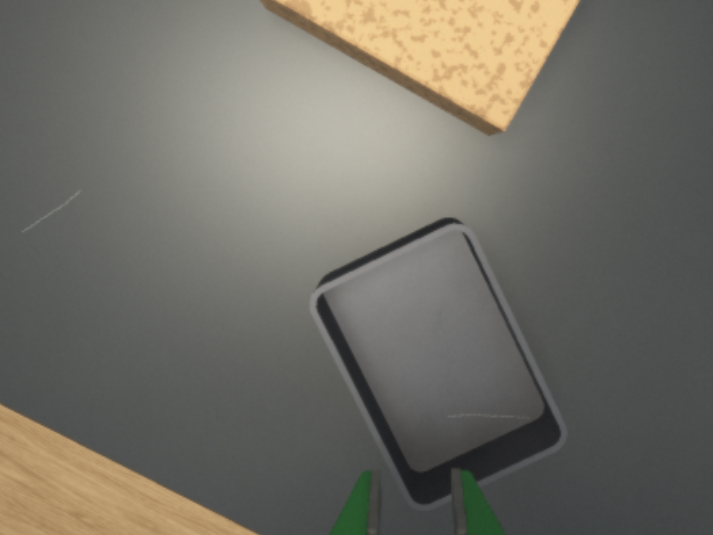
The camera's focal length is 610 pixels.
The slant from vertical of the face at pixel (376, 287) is 90 degrees.
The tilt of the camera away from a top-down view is 10 degrees.
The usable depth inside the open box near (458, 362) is 0.02 m.
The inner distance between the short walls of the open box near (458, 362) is 0.07 m.
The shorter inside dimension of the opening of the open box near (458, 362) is 0.04 m.
